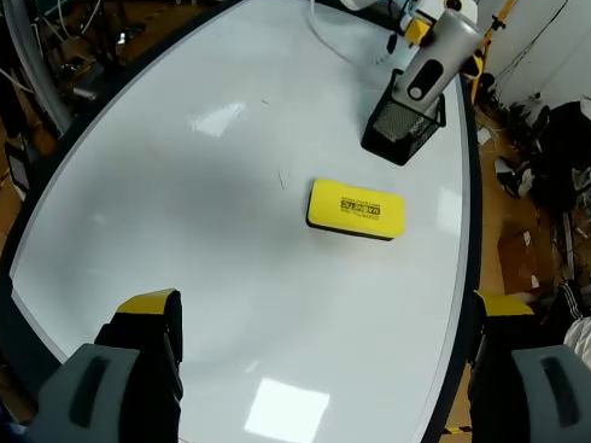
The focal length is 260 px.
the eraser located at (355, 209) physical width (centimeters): 5.5
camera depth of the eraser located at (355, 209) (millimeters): 275
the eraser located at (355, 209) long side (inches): 4.3
